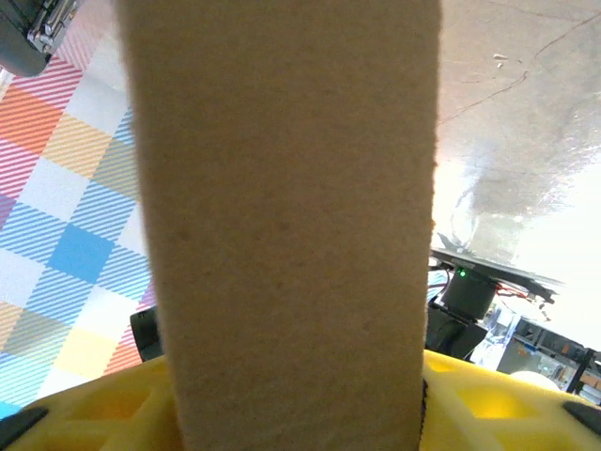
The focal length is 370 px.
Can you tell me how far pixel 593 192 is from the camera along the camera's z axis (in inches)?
6.23

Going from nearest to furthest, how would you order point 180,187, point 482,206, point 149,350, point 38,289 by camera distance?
point 180,187
point 482,206
point 149,350
point 38,289

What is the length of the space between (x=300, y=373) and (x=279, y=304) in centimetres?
1.4

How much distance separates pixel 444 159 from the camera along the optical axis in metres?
0.21

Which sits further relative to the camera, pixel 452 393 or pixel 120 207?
pixel 120 207

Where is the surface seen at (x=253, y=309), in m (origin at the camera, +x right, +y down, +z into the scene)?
(-0.007, 0.013, 0.060)

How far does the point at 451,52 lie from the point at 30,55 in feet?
0.64

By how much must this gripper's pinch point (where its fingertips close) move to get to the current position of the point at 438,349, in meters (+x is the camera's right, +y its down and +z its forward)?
(0.190, 0.130, 0.402)

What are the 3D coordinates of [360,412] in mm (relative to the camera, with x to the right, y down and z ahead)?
(12, 34, 68)

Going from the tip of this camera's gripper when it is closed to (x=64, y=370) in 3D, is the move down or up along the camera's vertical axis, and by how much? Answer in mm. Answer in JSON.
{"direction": "down", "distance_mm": 238}

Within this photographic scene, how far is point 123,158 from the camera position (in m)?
0.68

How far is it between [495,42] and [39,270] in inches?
30.44

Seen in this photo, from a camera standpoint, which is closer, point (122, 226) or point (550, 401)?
point (550, 401)

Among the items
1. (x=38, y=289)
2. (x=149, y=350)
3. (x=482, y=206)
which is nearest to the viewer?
(x=482, y=206)

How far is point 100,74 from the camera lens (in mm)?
538

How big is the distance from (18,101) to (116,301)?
386 mm

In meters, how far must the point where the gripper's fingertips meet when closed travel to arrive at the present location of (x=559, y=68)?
0.11

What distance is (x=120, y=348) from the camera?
2.350 ft

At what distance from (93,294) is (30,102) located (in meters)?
0.35

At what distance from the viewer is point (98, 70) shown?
51.3 cm

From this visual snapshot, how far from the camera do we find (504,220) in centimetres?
25.8

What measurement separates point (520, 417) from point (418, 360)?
19 mm

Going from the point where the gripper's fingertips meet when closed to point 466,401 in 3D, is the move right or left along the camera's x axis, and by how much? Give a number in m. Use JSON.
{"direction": "right", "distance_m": 0.031}

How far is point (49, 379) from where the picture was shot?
687 mm

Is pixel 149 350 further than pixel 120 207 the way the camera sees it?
No

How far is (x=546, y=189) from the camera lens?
0.18 meters

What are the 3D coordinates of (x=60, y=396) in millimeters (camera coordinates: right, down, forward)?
(-44, 32, 68)
